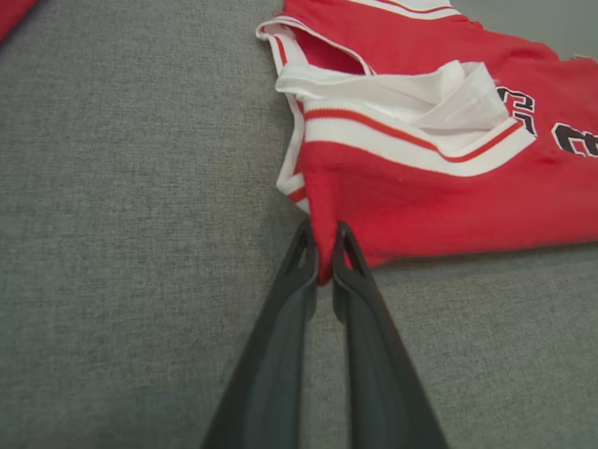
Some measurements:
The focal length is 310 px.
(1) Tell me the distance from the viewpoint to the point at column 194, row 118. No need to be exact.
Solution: 14cm.
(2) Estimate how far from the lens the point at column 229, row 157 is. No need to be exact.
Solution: 14cm.
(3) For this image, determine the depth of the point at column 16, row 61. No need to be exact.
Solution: 13cm.
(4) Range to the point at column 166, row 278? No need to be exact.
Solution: 11cm.
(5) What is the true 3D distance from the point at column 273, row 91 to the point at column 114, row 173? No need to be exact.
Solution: 9cm.
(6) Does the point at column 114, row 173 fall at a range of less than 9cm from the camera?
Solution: Nope.
